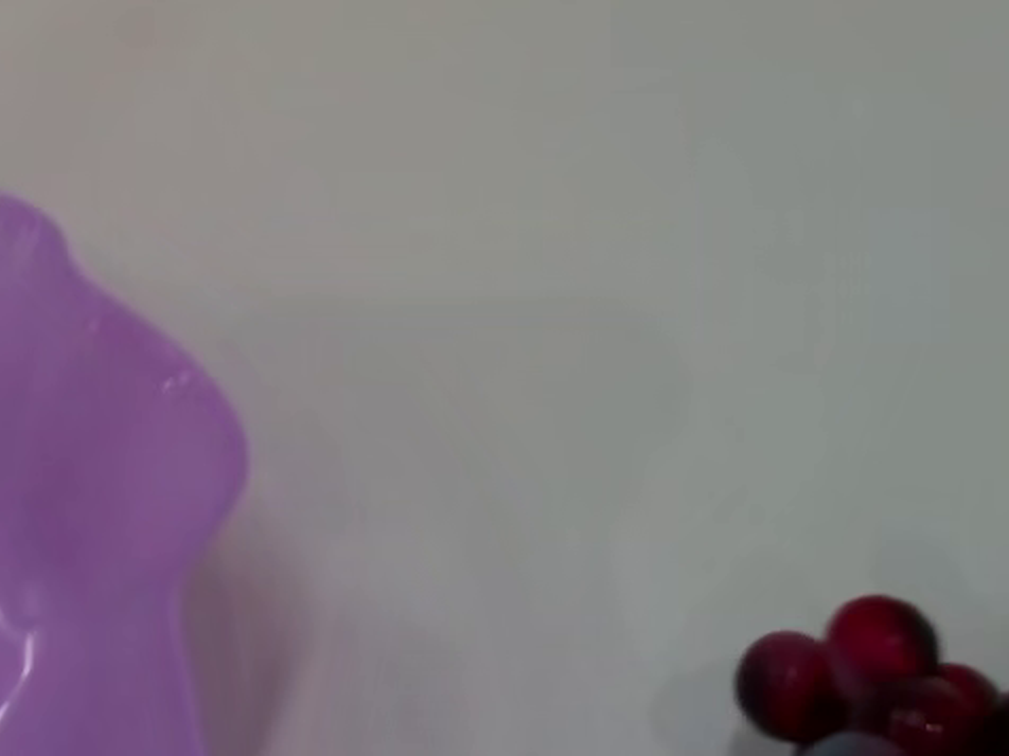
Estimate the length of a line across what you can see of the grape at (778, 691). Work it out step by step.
Actual span ≈ 1.6 cm
Opposite edges: (741, 705), (829, 674)
Span in pixels = √((829 − 741)² + (705 − 674)²) = 93 px
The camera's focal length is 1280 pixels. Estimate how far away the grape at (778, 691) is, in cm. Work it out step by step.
Distance = focal length × actual span / span in pixels = 1280 × 1.6 / 93 = 22.0 cm
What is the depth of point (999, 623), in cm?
25.2
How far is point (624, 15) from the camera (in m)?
0.38
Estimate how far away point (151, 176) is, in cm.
33.2
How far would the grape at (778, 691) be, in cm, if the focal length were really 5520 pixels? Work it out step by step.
Distance = focal length × actual span / span in pixels = 5520 × 1.6 / 93 = 95.0 cm
